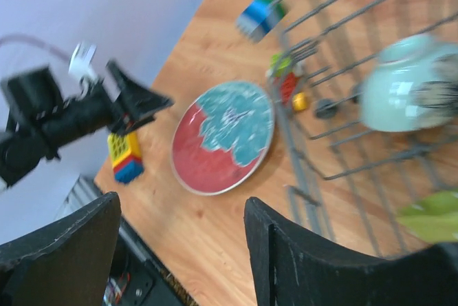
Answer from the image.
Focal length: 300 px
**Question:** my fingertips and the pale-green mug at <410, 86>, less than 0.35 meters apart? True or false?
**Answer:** True.

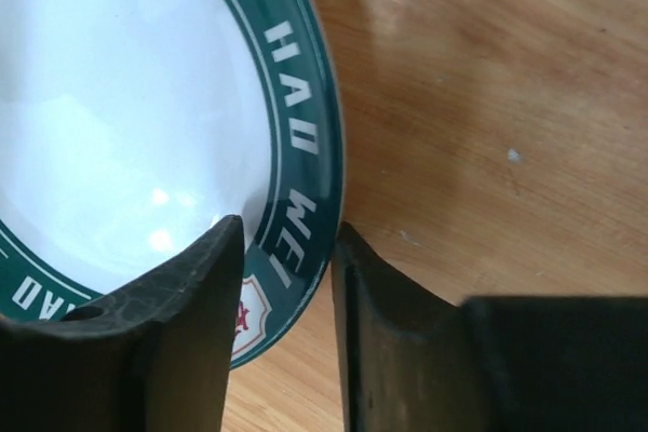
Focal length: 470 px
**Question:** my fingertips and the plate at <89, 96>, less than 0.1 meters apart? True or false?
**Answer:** True.

